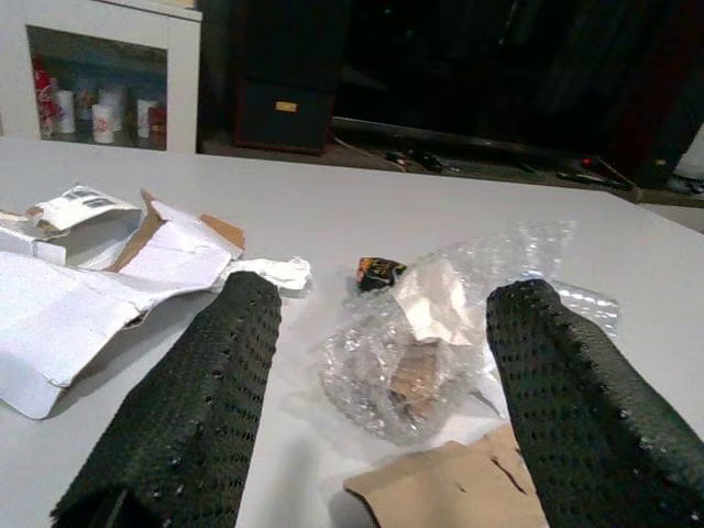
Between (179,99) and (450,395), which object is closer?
(450,395)

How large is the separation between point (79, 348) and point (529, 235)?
25.9 cm

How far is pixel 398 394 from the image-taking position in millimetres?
244

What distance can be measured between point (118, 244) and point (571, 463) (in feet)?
1.22

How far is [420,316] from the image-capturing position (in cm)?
26.7

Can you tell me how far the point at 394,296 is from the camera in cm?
29.6

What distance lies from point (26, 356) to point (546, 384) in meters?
0.24

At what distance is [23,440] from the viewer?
207mm

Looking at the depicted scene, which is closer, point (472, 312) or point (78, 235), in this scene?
point (472, 312)

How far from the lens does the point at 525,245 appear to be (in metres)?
0.28

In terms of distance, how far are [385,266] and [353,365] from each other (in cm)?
12.5

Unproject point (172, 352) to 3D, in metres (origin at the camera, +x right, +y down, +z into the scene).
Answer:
(-0.028, 0.015, 0.071)

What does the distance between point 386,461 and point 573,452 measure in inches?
7.36

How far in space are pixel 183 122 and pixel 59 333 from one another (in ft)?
2.82

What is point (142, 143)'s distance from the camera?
3.390 feet

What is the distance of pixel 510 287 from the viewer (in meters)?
0.10

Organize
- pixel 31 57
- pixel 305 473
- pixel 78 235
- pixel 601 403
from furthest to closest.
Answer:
pixel 31 57 → pixel 78 235 → pixel 305 473 → pixel 601 403

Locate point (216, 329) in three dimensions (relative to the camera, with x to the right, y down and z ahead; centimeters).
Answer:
(-2.2, 1.2, 7.6)

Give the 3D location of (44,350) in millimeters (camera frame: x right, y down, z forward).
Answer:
(-152, 45, 227)

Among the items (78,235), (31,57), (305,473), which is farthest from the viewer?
(31,57)

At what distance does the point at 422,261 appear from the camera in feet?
1.05

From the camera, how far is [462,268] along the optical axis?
0.28 metres

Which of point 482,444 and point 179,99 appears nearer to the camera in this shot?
point 482,444
